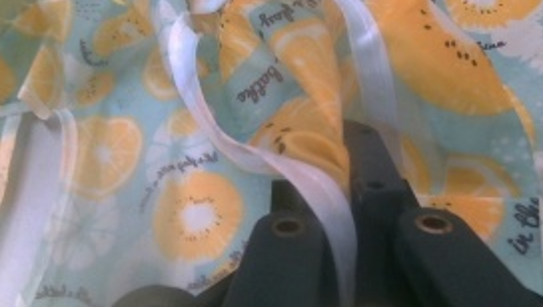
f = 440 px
depth of the surface at (486, 42)
[inches] Just the number. 7.7
At which pixel can you see a white strap, and how far away, in inches? (326, 192), 3.3 in
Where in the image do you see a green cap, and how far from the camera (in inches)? Not in this picture
Relative to the camera, is the surface at (294, 220) nearer than the surface at (532, 4)? True or false? True
